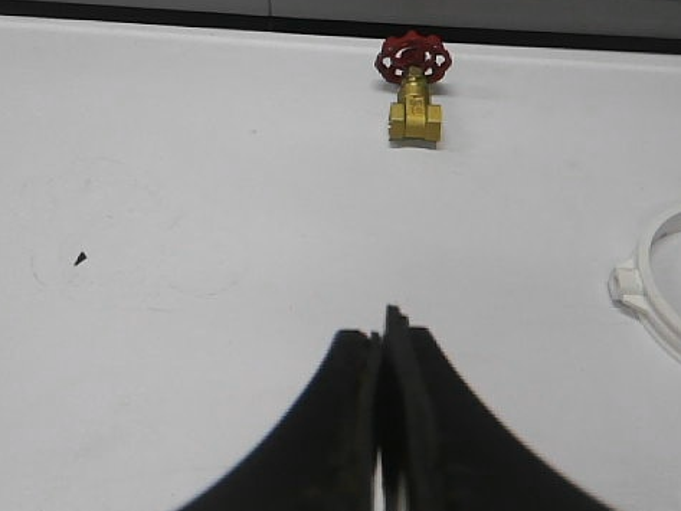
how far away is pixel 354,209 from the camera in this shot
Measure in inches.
16.8

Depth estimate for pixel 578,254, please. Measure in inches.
16.0

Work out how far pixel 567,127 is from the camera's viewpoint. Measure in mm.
479

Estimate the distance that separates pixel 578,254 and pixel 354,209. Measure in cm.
13.4

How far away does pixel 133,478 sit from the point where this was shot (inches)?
12.6

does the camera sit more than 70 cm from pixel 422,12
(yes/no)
no

